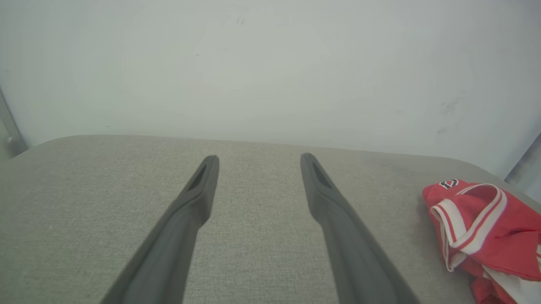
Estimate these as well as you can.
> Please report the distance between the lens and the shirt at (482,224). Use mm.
Approx. 205 millimeters
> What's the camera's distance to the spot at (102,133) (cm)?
Approx. 61.5 centimeters
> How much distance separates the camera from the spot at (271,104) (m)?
Approx. 0.622 meters
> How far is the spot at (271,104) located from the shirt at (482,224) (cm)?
Approx. 51.3 centimeters
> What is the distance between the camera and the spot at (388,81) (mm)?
Approx. 626 millimeters
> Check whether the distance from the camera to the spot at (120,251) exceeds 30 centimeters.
No
